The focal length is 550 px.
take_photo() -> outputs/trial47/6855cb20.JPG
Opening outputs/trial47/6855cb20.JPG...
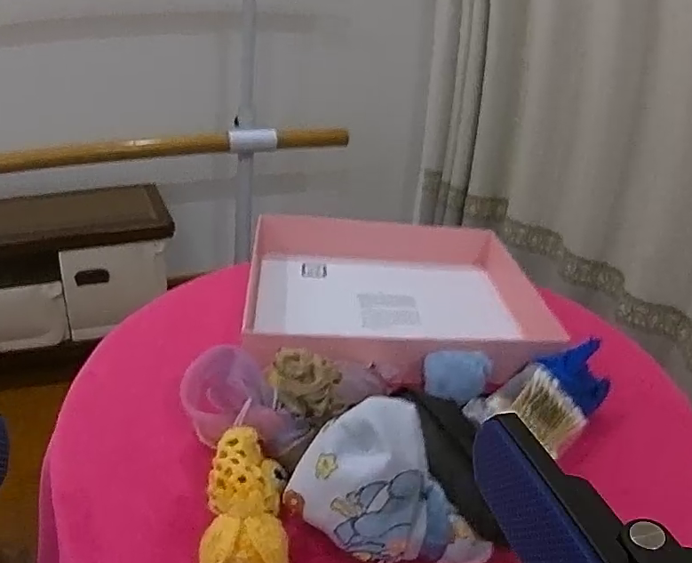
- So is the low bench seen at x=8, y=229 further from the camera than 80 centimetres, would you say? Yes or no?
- Yes.
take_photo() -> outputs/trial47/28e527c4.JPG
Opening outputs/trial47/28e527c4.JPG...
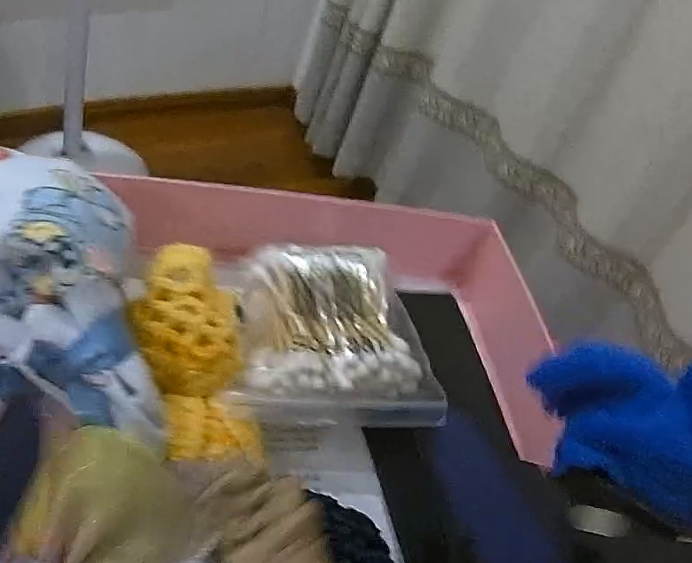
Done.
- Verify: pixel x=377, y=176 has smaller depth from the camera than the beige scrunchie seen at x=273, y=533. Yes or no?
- No.
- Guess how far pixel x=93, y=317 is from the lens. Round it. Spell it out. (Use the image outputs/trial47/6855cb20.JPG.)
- One hundred sixty-four centimetres.
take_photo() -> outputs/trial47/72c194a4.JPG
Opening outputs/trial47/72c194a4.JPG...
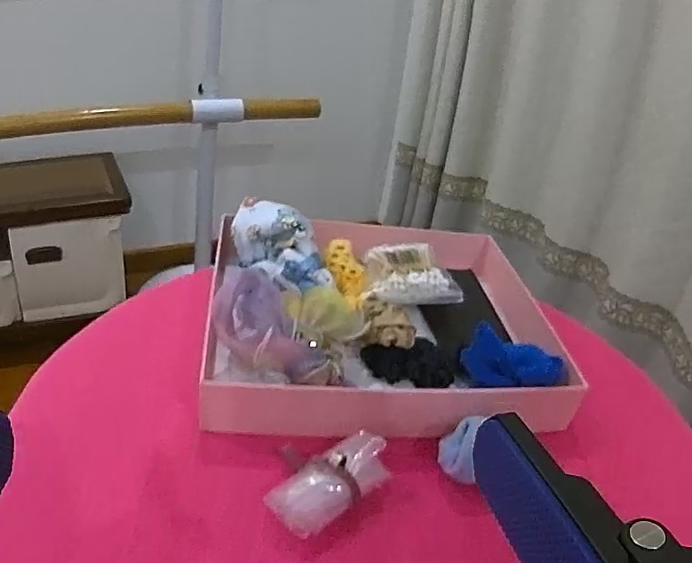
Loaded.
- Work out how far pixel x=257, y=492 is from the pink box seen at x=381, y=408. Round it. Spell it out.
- Ten centimetres.
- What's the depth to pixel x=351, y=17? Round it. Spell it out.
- One hundred sixty-two centimetres.
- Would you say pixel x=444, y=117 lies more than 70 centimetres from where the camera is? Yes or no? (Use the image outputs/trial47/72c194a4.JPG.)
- Yes.
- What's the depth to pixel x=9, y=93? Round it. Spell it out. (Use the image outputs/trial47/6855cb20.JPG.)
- One hundred forty-four centimetres.
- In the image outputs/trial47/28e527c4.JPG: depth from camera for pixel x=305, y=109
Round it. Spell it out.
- One hundred sixty-six centimetres.
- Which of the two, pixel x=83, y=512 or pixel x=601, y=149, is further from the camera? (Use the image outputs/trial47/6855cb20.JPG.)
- Pixel x=601, y=149.
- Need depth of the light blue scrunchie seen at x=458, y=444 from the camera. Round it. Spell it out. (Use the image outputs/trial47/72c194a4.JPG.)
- Thirty-five centimetres.
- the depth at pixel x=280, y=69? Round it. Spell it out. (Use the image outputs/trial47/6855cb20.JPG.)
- One hundred eighty-two centimetres.
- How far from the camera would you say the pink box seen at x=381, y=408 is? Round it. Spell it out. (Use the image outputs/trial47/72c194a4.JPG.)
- Thirty-eight centimetres.
